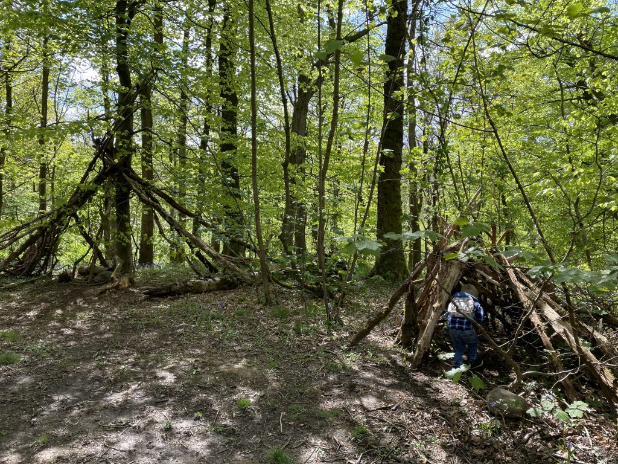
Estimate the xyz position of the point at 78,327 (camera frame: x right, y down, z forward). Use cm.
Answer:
(-379, 157, 599)

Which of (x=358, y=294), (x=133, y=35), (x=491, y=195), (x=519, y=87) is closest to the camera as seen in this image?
(x=491, y=195)

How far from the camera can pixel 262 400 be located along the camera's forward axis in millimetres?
3838

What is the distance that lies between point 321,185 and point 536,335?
11.7ft

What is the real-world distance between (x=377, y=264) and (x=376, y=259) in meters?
0.34

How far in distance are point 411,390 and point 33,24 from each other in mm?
8413

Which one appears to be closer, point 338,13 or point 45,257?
point 338,13

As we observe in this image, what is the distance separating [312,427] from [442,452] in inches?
45.4

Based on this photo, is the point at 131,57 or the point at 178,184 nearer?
the point at 131,57

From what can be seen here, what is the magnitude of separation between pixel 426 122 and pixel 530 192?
206 cm

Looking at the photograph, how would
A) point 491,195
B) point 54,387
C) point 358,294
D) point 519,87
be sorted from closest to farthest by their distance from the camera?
point 54,387
point 491,195
point 358,294
point 519,87

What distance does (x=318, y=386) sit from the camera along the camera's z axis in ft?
13.9

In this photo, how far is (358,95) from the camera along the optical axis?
1359 centimetres

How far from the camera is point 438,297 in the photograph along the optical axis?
4.92 metres

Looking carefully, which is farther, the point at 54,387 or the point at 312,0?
the point at 312,0

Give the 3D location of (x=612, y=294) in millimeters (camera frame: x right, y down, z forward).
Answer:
(2985, 614, 3580)

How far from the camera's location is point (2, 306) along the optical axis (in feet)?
23.4

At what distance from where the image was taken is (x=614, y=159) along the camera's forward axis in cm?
483

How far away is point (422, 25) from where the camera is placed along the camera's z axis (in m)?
4.80

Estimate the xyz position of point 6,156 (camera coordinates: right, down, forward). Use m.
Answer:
(-10.75, -2.70, 12.97)

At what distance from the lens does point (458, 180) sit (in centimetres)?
776

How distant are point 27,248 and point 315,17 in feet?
30.7

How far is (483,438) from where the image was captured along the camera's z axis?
331cm
